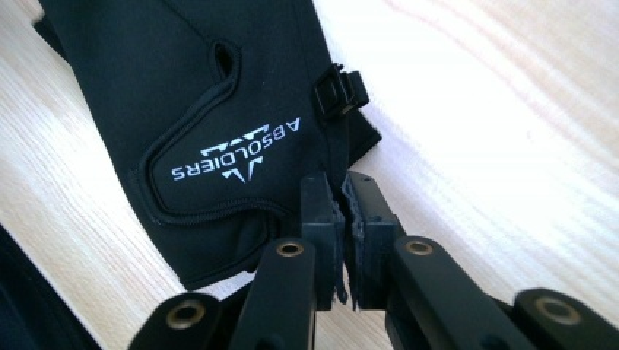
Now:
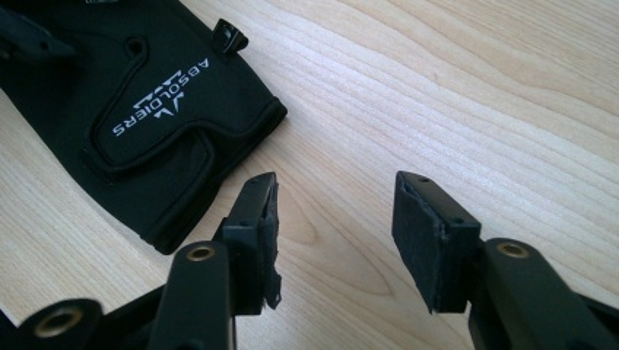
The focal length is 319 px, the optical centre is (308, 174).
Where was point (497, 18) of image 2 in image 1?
[603, 79]
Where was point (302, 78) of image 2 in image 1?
[393, 112]
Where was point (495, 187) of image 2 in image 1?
[571, 258]
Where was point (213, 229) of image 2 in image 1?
hidden
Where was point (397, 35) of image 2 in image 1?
[496, 81]
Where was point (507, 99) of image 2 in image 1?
[598, 170]
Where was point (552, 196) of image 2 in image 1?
out of view
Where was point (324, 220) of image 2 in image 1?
hidden
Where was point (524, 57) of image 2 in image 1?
out of view
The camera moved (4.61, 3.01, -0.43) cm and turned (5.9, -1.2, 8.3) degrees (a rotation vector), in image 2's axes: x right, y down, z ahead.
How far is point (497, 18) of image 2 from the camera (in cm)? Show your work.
In image 1: (603, 79)
Lens distortion: small
Without the rotation = (603, 79) rotated by (-5.9, 1.2, -8.3) degrees = (592, 71)
Parallax in x = 592 - 497 = 95 px
Pixels from centre = 592 - 308 = 284 px
Depth = (focal length × move right - pixels from centre × move ahead) / parallax = (319 × 4.61 - 284 × (-0.43)) / 95 = (1470.59 - (-122.12)) / 95 = 1592.71 / 95 = 16.8 cm
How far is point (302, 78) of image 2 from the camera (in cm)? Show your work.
In image 1: (393, 112)
Lens distortion: small
Without the rotation = (393, 112) rotated by (-5.9, 1.2, -8.3) degrees = (391, 133)
Parallax in x = 391 - 302 = 89 px
Pixels from centre = 391 - 308 = 83 px
Depth = (focal length × move right - pixels from centre × move ahead) / parallax = (319 × 4.61 - 83 × (-0.43)) / 89 = (1470.59 - (-35.69)) / 89 = 1506.28 / 89 = 16.9 cm
